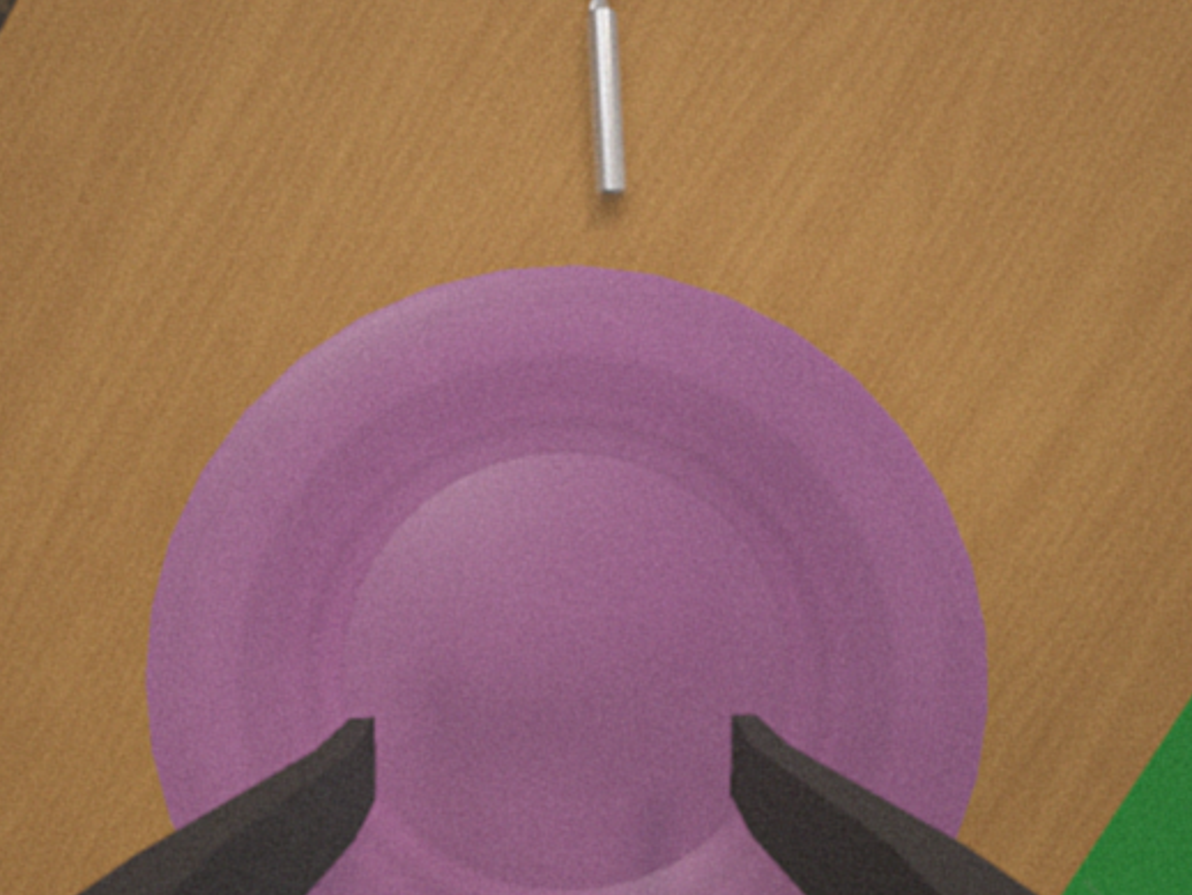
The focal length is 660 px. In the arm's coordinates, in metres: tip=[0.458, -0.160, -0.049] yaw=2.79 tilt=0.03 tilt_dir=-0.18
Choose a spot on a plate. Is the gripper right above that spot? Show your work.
Plate: pixel (564, 626)
Where the gripper would land: (557, 698)
Offset right in the picture ≈ 0.003 m
Offset up in the picture ≈ 0.019 m
Picture right, in the arm's axes = (cos(yaw), sin(yaw)) = (cos(2.79), sin(2.79)) = (-0.939, 0.344)
Picture up, in the arm's axes = (-sin(yaw), cos(yaw)) = (-0.344, -0.939)
Move = offset right * picture right + offset up * picture up = 0.003 * (-0.939, 0.344) + 0.019 * (-0.344, -0.939) = (-0.009, -0.017) m
Target = tip + move = (0.458, -0.160) + (-0.009, -0.017) = (0.449, -0.177) m
Length of the move = sqrt((-0.009)^2 + (-0.017)^2) = 0.019 m
Lined up (within 0.02 m)? 0.019 < 0.02, so yes
